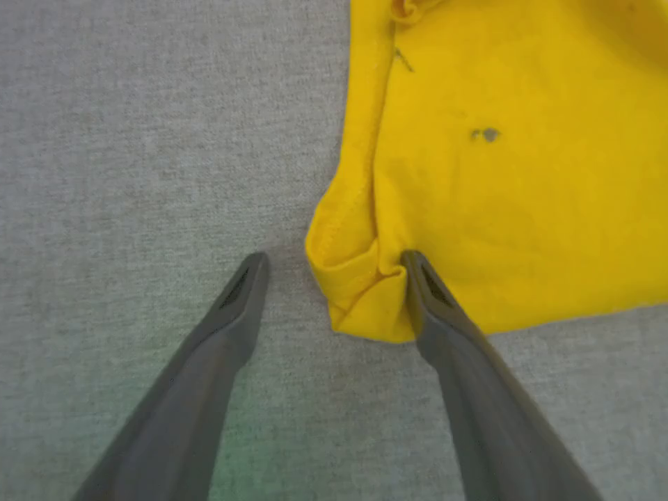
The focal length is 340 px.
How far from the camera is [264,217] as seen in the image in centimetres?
9.9

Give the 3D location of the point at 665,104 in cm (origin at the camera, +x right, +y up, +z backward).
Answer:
(10.8, 4.8, -10.6)

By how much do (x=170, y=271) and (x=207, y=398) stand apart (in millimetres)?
44

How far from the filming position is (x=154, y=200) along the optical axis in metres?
0.099

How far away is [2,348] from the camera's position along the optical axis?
0.092 meters

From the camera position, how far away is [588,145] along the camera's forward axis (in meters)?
0.102

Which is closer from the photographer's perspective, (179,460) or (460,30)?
(179,460)

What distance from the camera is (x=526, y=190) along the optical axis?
0.317 feet

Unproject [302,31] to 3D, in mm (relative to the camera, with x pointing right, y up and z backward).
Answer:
(-11, 74, -110)

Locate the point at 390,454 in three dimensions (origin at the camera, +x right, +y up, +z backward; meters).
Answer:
(0.015, -0.055, -0.092)

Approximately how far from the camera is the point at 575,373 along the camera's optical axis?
96mm

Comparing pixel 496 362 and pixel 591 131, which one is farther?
pixel 591 131

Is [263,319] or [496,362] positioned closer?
[496,362]

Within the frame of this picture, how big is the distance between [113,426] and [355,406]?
6.7 centimetres

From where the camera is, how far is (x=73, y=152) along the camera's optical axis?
10.1 centimetres

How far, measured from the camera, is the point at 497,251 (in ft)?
0.313

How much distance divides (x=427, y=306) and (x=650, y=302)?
0.071 meters

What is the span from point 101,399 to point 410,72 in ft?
0.434

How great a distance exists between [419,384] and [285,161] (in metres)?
0.075

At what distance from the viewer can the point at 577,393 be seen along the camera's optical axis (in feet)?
0.314

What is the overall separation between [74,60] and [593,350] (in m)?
0.187
